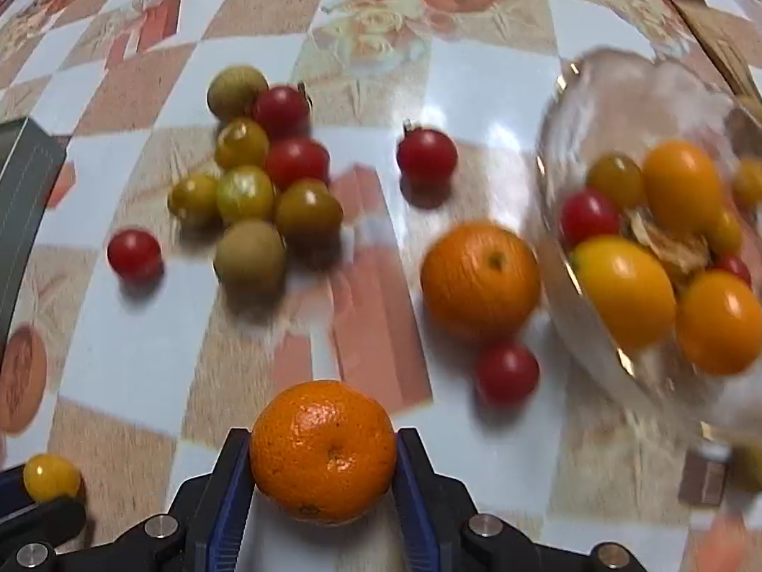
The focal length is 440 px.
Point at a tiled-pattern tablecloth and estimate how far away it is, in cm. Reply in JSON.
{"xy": [159, 359], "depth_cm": 16.1}
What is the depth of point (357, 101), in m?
0.174
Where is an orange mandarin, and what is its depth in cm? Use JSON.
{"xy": [324, 449], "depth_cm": 10.4}
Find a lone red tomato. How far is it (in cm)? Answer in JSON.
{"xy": [426, 153], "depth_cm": 14.1}
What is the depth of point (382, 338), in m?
0.147
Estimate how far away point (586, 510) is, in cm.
11.9
